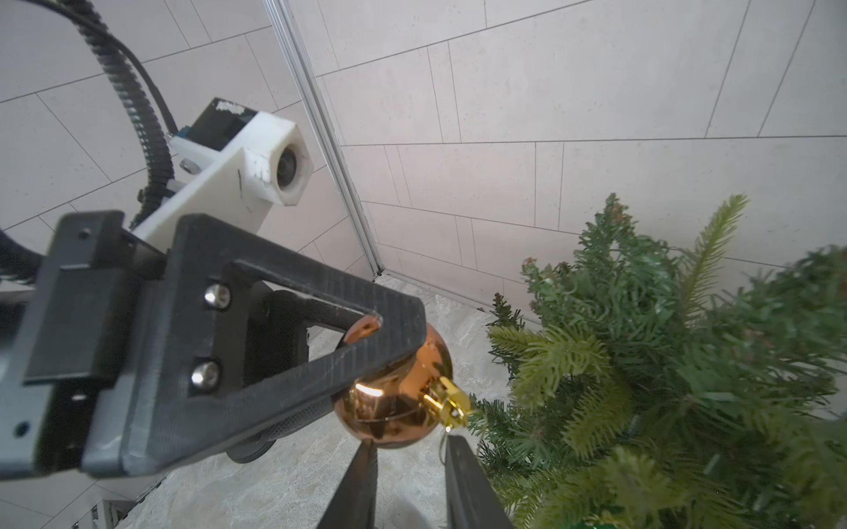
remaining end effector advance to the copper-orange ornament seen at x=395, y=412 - 1.1 centimeters
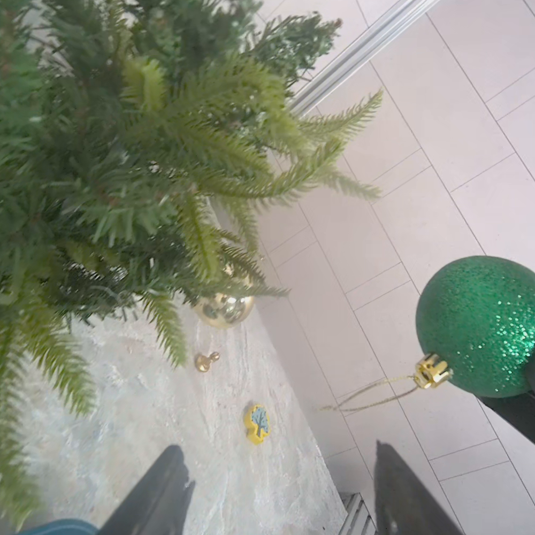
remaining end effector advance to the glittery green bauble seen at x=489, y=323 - 5.3 centimeters
